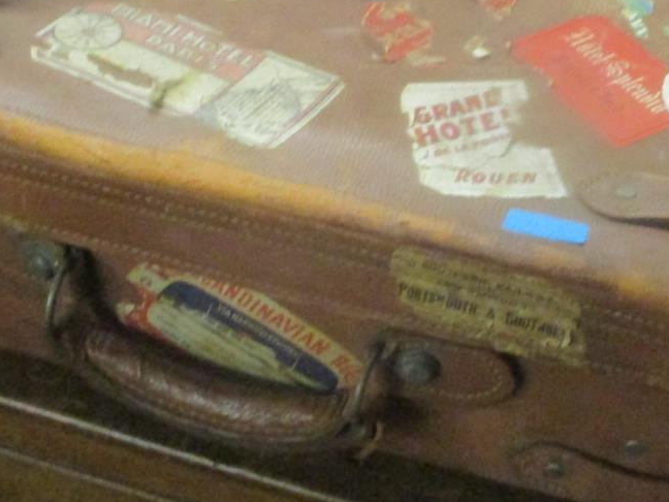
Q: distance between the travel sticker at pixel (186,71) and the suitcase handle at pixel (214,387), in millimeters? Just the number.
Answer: 154
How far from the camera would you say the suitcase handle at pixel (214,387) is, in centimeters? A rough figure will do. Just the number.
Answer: 78
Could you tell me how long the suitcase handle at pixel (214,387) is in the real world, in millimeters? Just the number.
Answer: 164
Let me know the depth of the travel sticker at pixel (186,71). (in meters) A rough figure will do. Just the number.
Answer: 0.78
